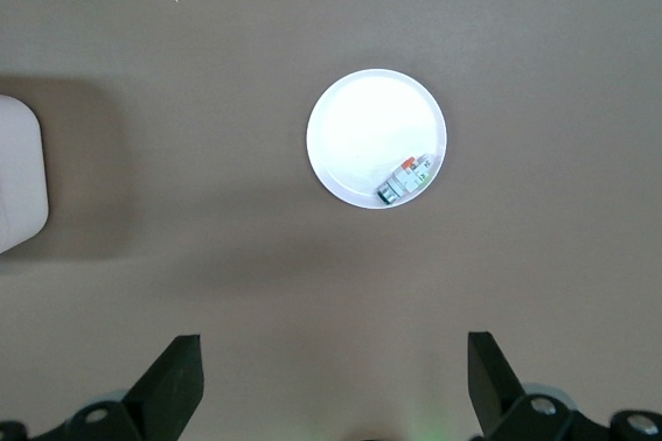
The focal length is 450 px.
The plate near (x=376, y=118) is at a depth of 60.4 cm.
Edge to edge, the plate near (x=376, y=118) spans 18.4 cm.
